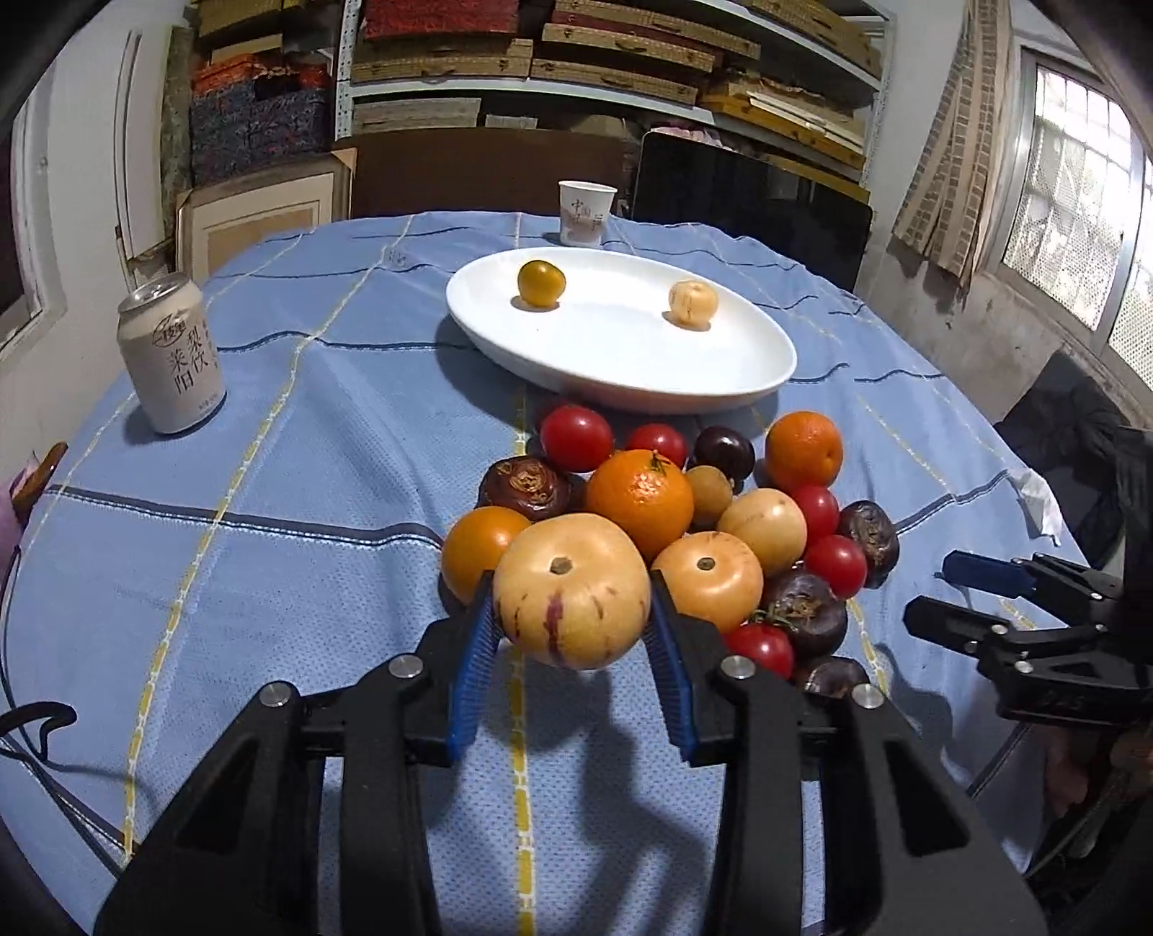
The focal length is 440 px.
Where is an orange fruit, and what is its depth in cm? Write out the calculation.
Location: (638, 489)
Opposite edges: (602, 463), (684, 533)
Size in pixels = √((684 - 602)² + (533 - 463)²) = 108 px
Physical size ≈ 4.3 cm
Distance from the camera = focal length × physical size / size in pixels = 440 × 4.3 / 108 = 17.5 cm
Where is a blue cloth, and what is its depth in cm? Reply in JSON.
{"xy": [246, 551], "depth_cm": 15.6}
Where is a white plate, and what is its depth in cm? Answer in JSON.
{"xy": [606, 345], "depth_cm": 30.5}
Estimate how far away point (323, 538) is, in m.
0.170
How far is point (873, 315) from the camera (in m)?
0.483
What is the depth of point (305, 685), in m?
0.122
